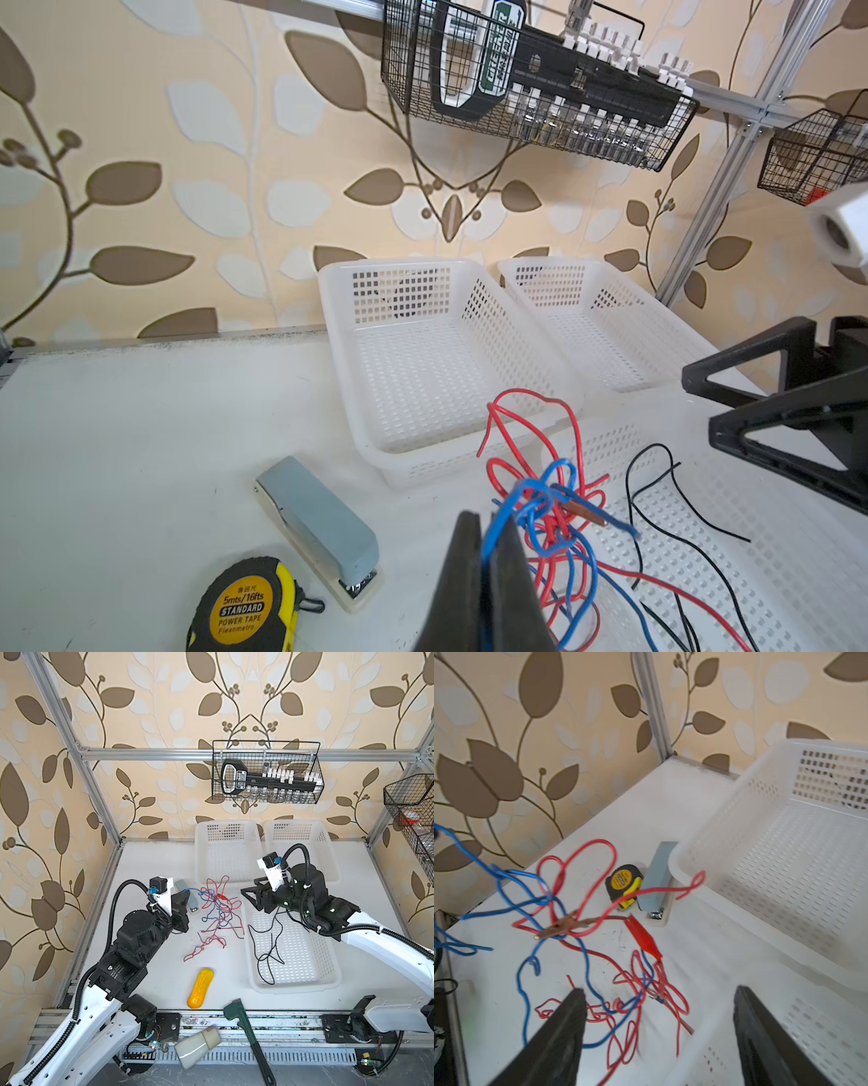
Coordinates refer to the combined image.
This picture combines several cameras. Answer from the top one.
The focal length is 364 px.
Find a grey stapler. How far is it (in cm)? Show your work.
Location: (321, 525)
Endpoints: (273, 465), (373, 589)
Apparent span = √((373 − 273)² + (589 − 465)²) = 159 px
Physical span ≈ 14.4 cm
Depth = focal length × physical span / apparent span = 364 × 14.4 / 159 = 33.0 cm
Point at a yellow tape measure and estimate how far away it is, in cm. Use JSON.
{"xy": [247, 609], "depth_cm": 27.7}
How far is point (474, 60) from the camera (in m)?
0.360
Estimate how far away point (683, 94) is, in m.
0.433
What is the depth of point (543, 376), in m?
0.485
